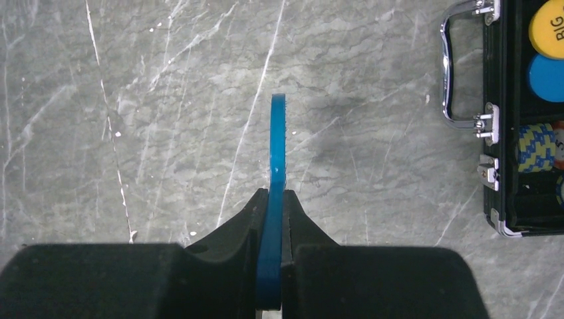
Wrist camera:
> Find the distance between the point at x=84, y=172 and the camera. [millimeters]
346 millimeters.
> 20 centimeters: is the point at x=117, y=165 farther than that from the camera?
Yes.
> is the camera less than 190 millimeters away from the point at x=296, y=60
No.
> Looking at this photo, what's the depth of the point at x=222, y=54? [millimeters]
287 millimeters.
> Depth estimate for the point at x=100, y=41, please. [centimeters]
30.4 centimeters.
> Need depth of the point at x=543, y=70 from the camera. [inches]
9.3 inches.
